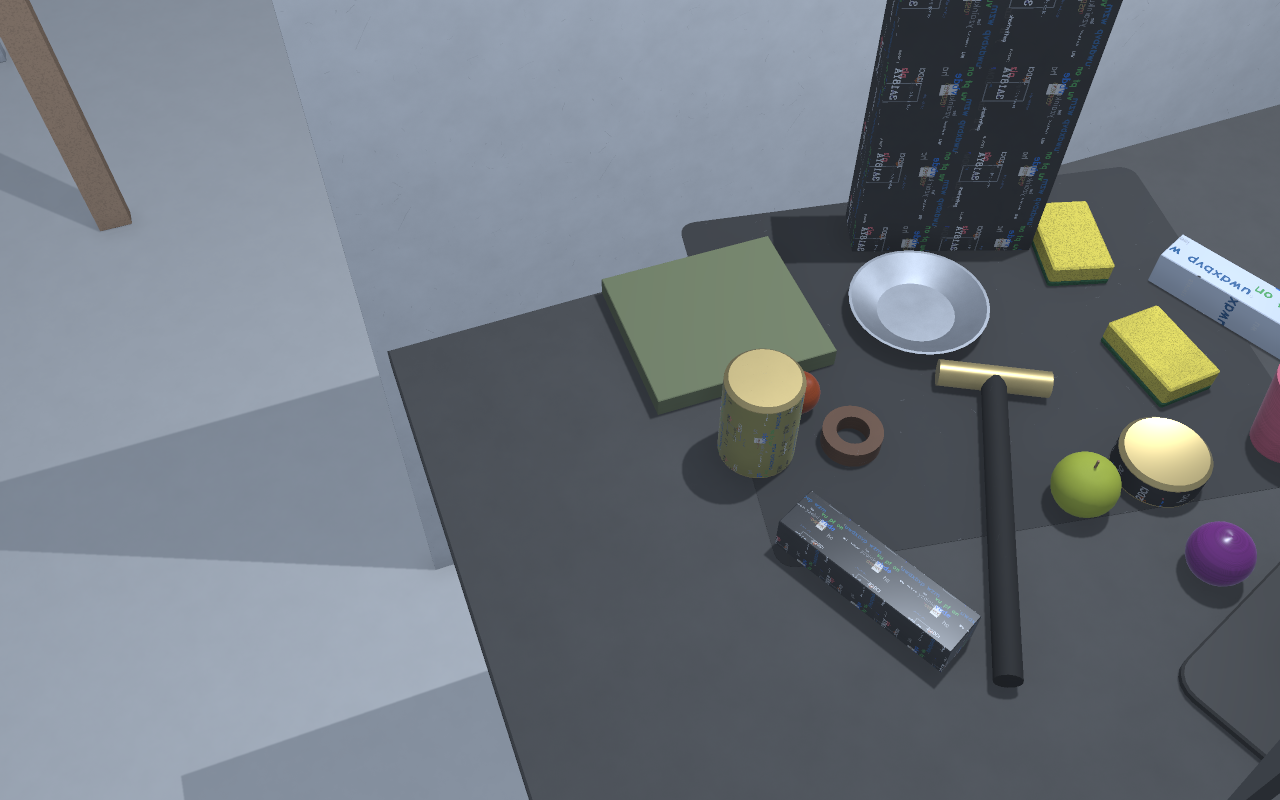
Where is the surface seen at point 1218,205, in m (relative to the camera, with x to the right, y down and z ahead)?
(0.662, -0.223, 1.321)

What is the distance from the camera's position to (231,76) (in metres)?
2.939

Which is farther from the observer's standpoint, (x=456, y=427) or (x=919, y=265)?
(x=919, y=265)

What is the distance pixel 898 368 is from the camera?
117.5 centimetres

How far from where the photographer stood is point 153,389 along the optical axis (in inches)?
91.56

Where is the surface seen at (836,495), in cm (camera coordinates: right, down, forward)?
(18.4, 9.0, 108.2)

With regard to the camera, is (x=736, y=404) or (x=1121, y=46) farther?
(x=1121, y=46)

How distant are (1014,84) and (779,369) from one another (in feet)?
1.195

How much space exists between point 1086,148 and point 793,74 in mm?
613

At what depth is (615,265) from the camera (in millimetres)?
1633

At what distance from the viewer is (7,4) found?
214.9 cm

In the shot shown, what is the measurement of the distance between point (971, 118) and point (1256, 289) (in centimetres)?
35.3

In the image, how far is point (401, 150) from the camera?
53.11 inches

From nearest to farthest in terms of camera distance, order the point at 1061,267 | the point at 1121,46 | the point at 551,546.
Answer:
1. the point at 551,546
2. the point at 1061,267
3. the point at 1121,46

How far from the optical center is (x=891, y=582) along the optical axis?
0.982 metres

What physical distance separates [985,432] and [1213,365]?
247mm

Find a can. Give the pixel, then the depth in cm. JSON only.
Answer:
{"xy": [1161, 461], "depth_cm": 106.3}

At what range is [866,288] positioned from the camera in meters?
1.225
